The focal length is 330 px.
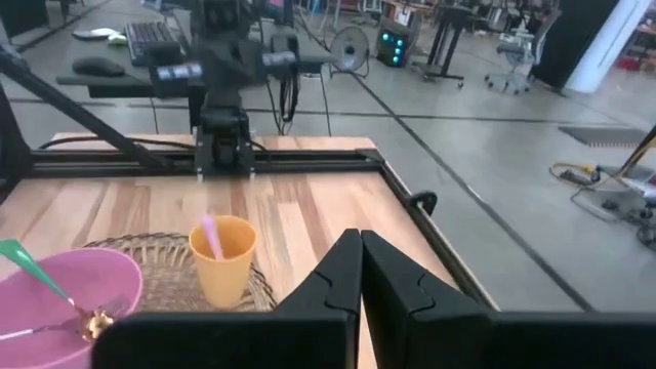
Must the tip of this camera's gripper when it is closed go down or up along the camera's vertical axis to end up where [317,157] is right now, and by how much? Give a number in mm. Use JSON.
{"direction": "up", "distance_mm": 90}

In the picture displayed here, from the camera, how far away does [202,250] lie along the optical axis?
0.426 meters

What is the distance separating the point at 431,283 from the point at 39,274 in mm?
459

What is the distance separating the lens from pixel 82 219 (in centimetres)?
54.2

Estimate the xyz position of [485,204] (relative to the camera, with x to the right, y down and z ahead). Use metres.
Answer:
(1.168, 0.132, 2.463)

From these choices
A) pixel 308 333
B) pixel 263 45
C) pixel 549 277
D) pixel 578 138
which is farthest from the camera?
pixel 578 138

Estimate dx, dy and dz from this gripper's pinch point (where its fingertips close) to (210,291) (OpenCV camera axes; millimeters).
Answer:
(-161, 117, 319)

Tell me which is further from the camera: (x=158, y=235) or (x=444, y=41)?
(x=444, y=41)

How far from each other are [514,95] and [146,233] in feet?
18.983

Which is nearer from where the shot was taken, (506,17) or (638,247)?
(638,247)

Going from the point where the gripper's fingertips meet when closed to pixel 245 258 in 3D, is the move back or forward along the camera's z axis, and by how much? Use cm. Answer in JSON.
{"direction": "forward", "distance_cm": 29.0}

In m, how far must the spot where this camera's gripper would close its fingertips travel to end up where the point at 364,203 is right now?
0.599

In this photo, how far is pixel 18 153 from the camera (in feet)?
1.892

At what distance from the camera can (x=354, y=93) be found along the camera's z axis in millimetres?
4058

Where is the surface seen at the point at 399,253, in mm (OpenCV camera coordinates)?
(18, 17, 86)

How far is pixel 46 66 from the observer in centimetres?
325.7

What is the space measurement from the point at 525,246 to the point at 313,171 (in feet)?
6.353

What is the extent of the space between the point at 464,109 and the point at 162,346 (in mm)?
4658

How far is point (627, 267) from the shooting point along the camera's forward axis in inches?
83.58

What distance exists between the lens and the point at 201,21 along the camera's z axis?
0.393 m

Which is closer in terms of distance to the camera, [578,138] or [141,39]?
[141,39]

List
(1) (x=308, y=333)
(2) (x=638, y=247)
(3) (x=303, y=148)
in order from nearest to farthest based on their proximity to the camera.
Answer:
(1) (x=308, y=333), (3) (x=303, y=148), (2) (x=638, y=247)

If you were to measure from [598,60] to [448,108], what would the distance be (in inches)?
123.38

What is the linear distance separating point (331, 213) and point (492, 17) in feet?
21.718

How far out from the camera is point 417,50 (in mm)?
5640

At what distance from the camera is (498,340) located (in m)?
0.036

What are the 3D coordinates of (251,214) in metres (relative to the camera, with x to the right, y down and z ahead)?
(-0.141, 0.052, 0.620)
